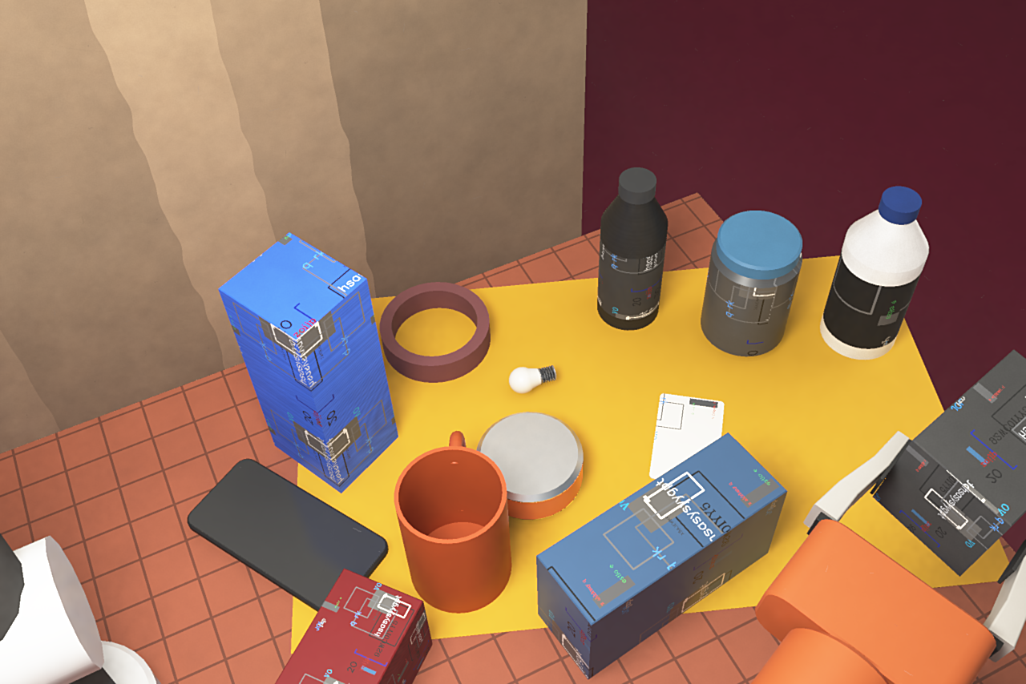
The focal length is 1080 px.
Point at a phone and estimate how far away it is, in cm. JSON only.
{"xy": [284, 533], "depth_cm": 84.0}
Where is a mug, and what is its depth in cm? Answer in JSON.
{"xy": [454, 509], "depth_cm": 83.1}
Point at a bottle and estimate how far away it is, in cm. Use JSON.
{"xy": [875, 277], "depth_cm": 86.3}
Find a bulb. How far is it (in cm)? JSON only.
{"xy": [531, 378], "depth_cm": 91.5}
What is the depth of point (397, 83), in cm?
114.4
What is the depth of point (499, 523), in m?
0.74
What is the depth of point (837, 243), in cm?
228.5
